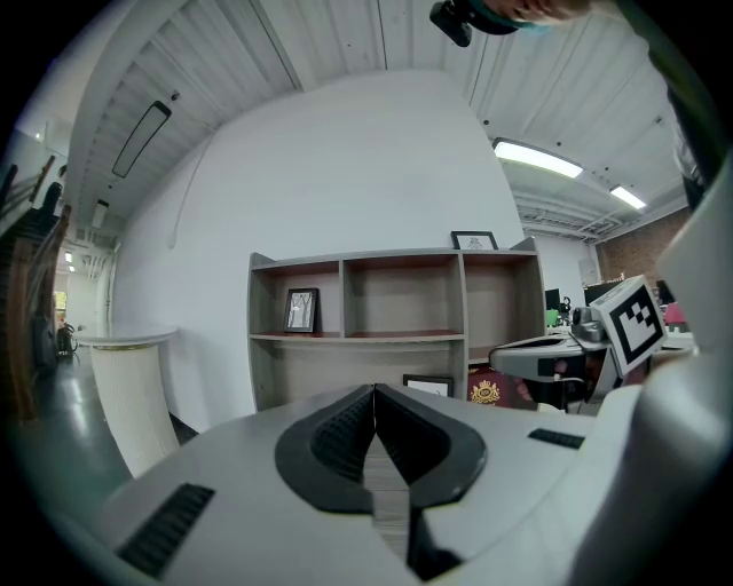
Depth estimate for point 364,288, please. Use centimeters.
About 56.1 centimeters.
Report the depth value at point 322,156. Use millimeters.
It's roughly 649 millimeters from the lens.
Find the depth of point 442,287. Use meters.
Approximately 0.525 meters.
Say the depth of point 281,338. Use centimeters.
Roughly 44.5 centimeters from the viewpoint.
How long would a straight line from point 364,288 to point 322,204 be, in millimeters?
379 millimeters or so.
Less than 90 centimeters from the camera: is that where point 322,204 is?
Yes.
